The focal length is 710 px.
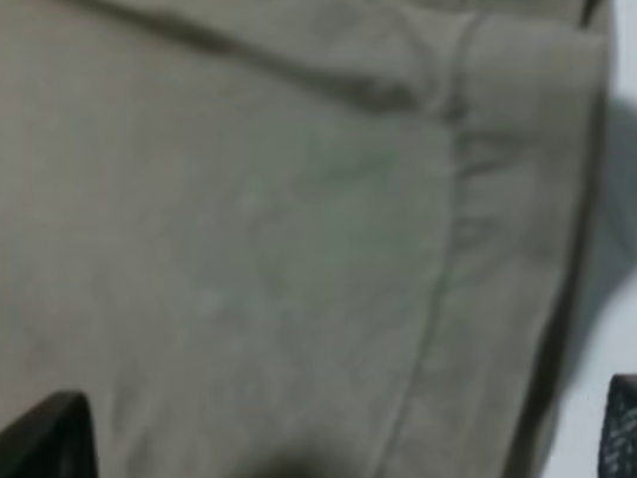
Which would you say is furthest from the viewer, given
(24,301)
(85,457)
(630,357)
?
(24,301)

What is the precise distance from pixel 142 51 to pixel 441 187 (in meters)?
0.084

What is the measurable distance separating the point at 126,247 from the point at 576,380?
0.352ft

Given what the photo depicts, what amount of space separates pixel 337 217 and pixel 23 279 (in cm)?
8.9

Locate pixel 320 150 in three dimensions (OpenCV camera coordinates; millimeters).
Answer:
(0, -19, 154)

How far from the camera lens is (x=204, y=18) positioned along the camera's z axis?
0.150 metres

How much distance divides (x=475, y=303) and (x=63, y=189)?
10.9 centimetres

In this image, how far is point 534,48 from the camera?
112mm

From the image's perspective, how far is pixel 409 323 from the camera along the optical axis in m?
0.148

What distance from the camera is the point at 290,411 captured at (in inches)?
6.14

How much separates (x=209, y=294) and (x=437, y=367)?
56mm

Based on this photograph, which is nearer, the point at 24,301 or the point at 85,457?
the point at 85,457

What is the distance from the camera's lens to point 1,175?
19.1 centimetres

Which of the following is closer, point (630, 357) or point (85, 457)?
point (85, 457)

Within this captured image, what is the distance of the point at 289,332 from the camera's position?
158 millimetres

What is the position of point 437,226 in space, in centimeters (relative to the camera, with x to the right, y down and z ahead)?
(2.4, -0.3, 14.4)

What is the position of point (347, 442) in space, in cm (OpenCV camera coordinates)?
(0.6, 4.3, 15.2)

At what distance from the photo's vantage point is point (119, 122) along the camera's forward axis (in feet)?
0.583

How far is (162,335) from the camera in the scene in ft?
0.560

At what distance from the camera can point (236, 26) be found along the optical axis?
0.146 m

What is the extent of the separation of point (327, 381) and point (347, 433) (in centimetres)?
1.2

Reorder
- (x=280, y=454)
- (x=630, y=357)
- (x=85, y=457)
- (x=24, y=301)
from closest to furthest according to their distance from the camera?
(x=85, y=457), (x=630, y=357), (x=280, y=454), (x=24, y=301)

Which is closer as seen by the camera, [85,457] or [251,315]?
[85,457]
